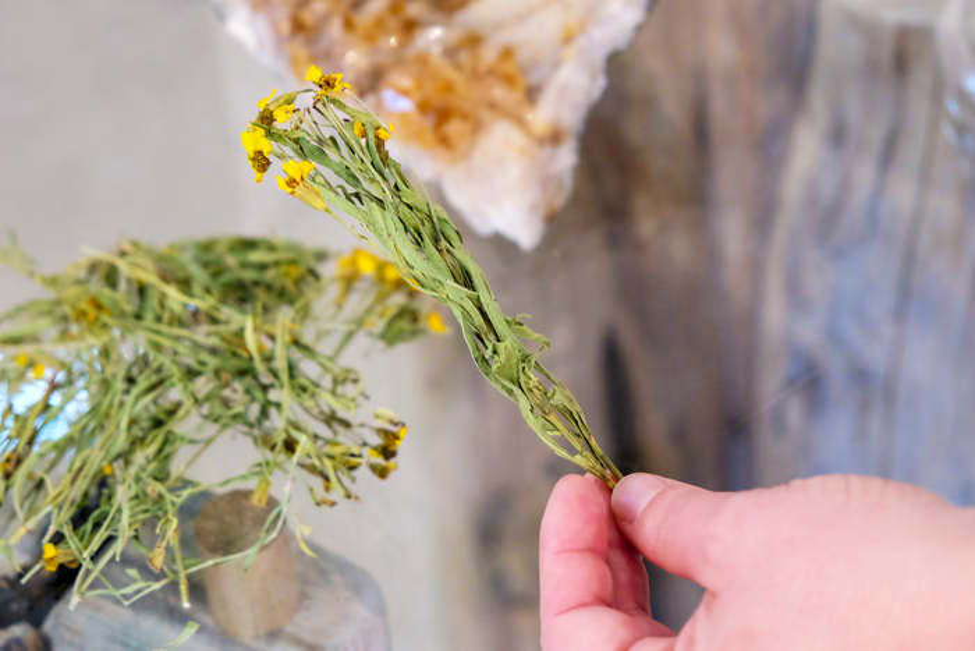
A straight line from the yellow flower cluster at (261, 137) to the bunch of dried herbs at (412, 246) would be 49 millimetres long.
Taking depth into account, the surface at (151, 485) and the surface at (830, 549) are 239 millimetres apart.
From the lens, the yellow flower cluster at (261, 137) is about 214 millimetres away.
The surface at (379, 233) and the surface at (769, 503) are 131 millimetres apart.
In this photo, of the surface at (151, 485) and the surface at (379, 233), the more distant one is the surface at (151, 485).
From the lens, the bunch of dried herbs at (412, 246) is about 209 millimetres away.
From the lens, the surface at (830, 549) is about 217 millimetres away.
